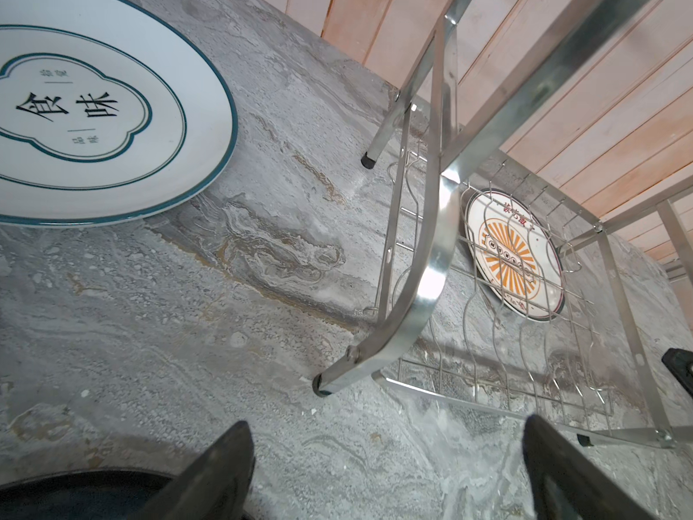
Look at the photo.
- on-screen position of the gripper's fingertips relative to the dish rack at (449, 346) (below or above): Below
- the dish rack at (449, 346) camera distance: 289 mm
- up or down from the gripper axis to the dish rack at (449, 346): Down
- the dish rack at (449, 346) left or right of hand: Right
